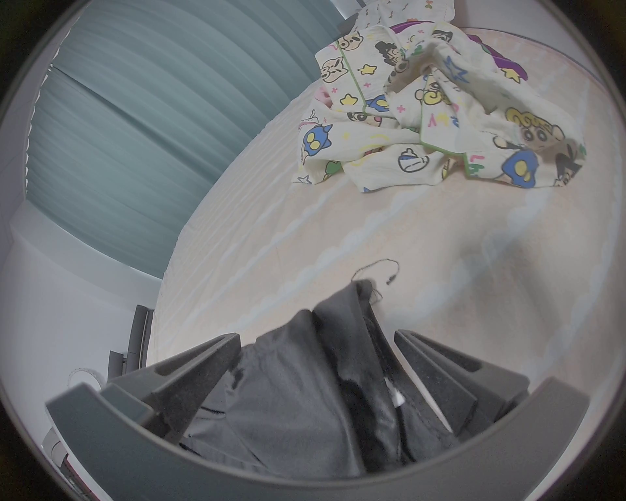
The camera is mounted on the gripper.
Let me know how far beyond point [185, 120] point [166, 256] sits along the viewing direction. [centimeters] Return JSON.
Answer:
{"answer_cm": 79}
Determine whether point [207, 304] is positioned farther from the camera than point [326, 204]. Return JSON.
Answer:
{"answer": true}
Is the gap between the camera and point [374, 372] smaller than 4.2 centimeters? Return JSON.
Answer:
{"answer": false}
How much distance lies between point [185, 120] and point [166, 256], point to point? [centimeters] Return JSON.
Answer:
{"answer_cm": 152}
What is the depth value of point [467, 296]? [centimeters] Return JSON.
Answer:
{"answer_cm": 8}
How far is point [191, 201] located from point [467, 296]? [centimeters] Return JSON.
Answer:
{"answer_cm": 179}
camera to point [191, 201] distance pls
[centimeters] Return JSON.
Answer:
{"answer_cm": 131}
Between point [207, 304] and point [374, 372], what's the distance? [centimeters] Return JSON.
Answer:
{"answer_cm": 31}
